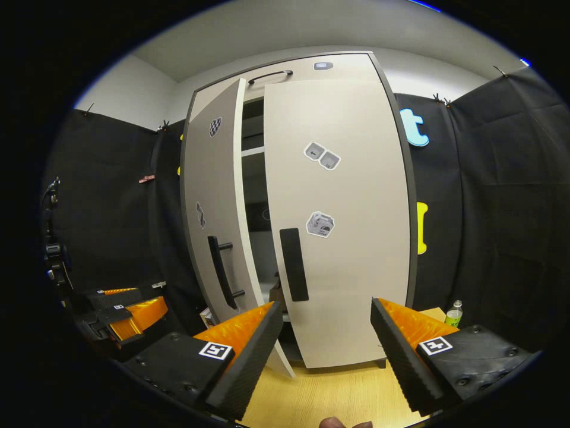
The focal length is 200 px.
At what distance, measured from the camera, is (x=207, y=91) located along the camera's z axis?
375 mm

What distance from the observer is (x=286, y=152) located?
13.13 inches

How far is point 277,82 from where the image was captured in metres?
0.356

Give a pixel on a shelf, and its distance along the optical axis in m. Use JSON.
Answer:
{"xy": [252, 151], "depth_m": 0.401}

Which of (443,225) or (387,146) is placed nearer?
(387,146)

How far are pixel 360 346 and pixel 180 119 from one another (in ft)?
5.267

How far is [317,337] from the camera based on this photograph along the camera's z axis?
35.6 centimetres

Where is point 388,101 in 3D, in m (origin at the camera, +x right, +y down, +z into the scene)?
(0.201, -0.274, 0.292)

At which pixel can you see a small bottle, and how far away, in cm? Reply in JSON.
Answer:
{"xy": [455, 313], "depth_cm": 38.2}

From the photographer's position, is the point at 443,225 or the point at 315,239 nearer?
the point at 315,239

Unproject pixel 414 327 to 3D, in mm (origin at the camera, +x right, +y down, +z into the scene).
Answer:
(70, 75, 71)

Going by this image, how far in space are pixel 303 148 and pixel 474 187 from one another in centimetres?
103.2

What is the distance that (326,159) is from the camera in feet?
1.060

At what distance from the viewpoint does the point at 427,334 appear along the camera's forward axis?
6.0 centimetres

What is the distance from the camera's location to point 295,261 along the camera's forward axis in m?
0.342

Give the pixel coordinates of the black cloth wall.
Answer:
(503, 208)

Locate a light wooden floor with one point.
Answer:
[331,392]

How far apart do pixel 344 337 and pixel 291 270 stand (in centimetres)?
24.3

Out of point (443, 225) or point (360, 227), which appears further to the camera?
point (443, 225)

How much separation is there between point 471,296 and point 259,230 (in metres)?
1.258

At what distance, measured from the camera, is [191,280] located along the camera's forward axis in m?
0.949
